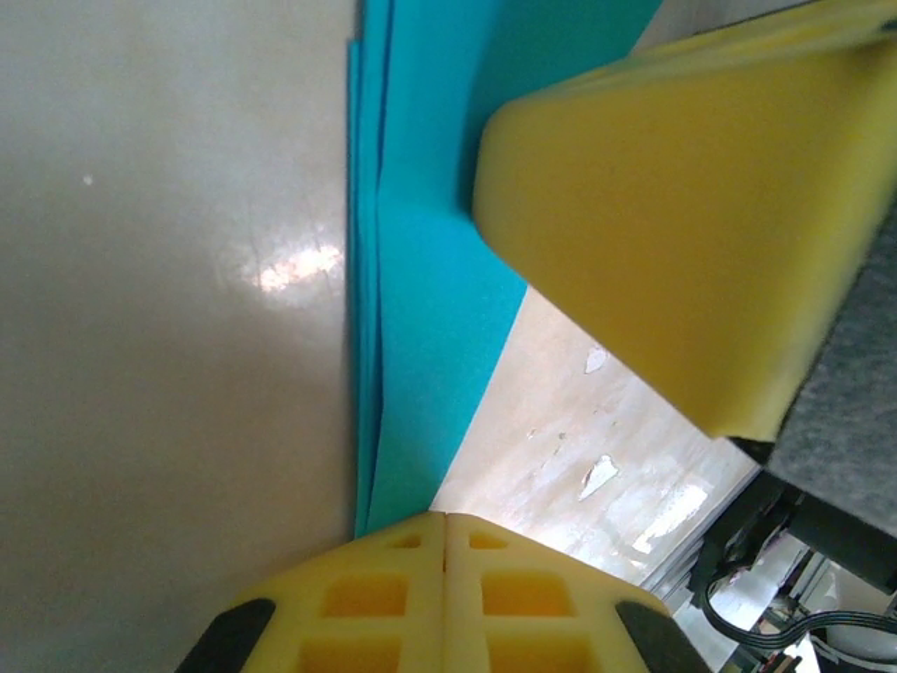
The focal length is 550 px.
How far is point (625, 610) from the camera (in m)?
0.062
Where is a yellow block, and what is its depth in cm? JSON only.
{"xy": [690, 192], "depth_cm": 4.3}
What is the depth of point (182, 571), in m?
0.065
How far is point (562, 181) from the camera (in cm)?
5.2
